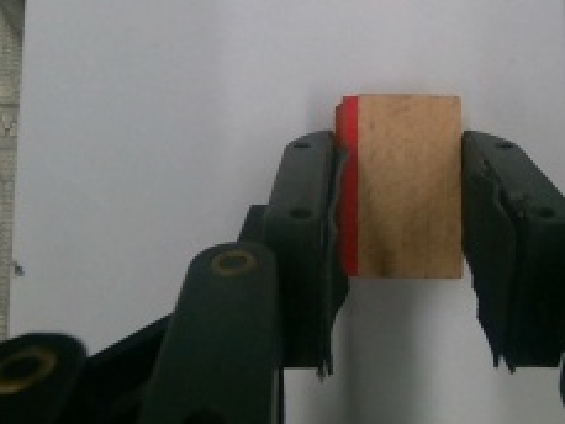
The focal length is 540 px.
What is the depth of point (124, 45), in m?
0.12
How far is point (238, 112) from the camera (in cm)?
12.1
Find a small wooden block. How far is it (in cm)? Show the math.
Location: (400, 186)
Edges: (399, 94), (399, 277)
Apparent span = 277 − 94 = 183 px
Actual span ≈ 3.0 cm
Depth = focal length × actual span ÷ apparent span = 540 × 3.0 ÷ 183 = 8.9 cm
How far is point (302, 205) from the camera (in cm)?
7.2
